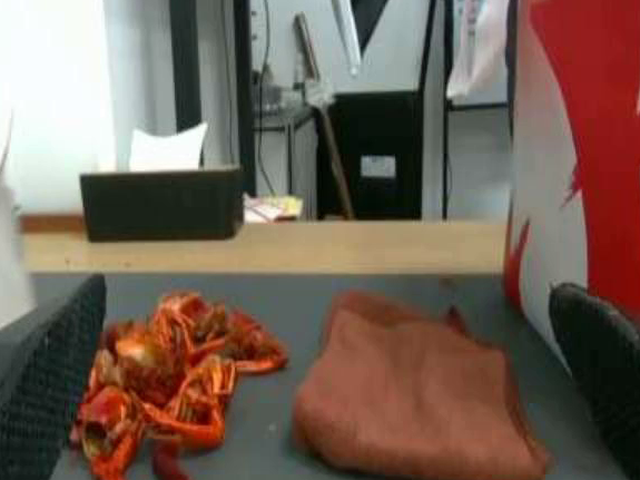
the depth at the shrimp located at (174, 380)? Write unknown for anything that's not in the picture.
~37.7 centimeters
